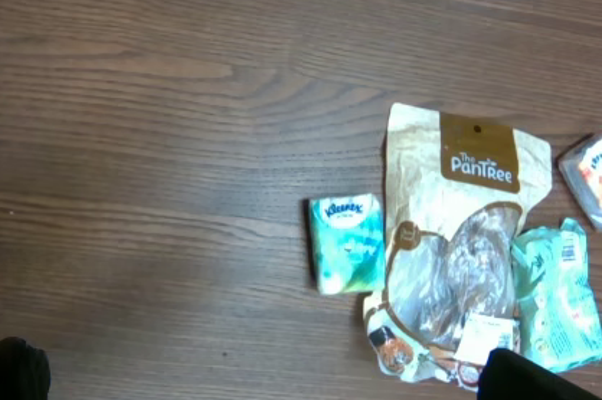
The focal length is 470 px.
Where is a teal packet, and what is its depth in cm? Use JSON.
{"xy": [562, 328], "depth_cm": 38.9}
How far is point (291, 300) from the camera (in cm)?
38.4
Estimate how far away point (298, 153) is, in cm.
38.8
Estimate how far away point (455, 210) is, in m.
0.38
